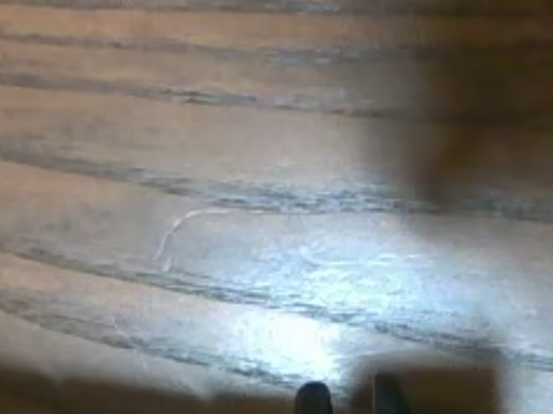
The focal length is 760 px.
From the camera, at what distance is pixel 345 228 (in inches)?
4.94

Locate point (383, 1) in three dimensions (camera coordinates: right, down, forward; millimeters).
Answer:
(16, -31, 113)

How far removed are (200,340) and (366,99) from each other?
54 millimetres

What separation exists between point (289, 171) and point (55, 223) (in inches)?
1.79

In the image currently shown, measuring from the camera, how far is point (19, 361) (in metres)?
0.15

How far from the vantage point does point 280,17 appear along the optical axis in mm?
118

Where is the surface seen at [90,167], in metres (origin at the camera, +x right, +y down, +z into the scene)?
(-0.032, -0.007, 0.135)

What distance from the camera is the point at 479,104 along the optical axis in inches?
4.47

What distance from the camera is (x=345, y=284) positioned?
0.13m

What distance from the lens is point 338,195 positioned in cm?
12.4

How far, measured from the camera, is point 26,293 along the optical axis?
0.15 meters

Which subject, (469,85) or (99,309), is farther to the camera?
(99,309)

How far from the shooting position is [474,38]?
0.11m

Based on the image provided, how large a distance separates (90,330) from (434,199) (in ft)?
0.23

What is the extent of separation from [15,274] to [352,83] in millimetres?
74

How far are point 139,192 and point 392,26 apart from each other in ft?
0.17

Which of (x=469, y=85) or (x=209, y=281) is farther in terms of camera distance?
(x=209, y=281)

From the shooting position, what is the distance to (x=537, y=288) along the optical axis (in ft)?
0.39

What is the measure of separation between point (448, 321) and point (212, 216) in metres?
0.04

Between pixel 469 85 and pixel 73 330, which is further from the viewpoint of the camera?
pixel 73 330

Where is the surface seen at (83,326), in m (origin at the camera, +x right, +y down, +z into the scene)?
(-0.035, 0.022, 0.145)
